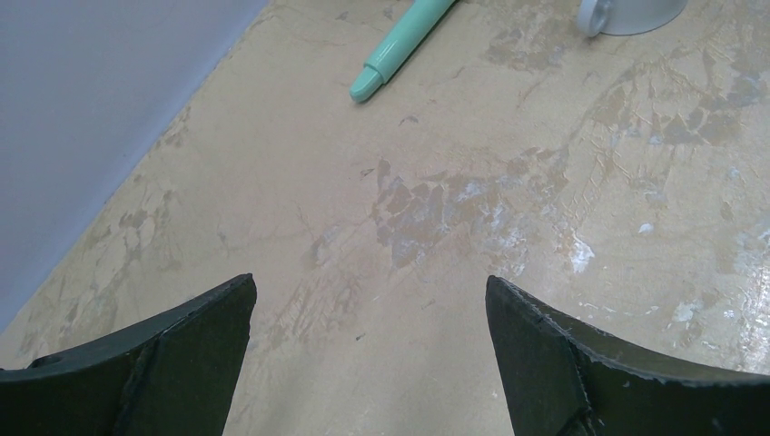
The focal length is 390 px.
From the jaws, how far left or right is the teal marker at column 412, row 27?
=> 3.3cm to the right
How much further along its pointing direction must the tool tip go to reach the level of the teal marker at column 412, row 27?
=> 35.5cm
